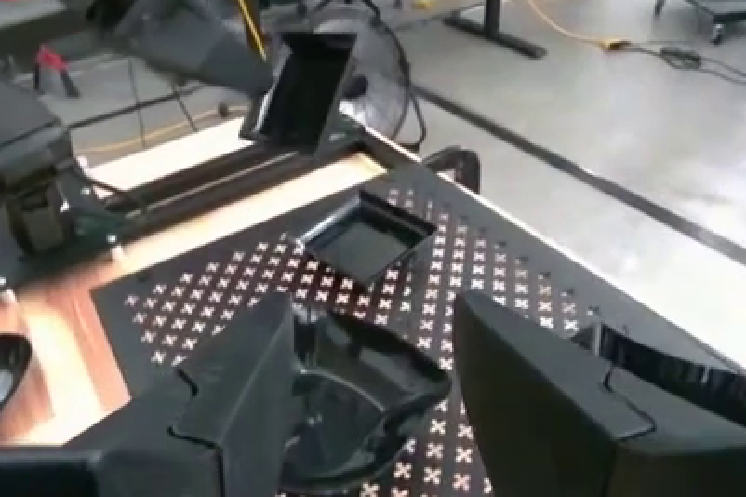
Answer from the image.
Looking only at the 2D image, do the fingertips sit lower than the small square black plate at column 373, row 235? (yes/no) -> yes
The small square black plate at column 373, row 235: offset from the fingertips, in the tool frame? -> 1.7 cm right, 8.4 cm down, 23.5 cm forward
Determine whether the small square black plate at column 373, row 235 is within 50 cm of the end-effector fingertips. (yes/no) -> yes
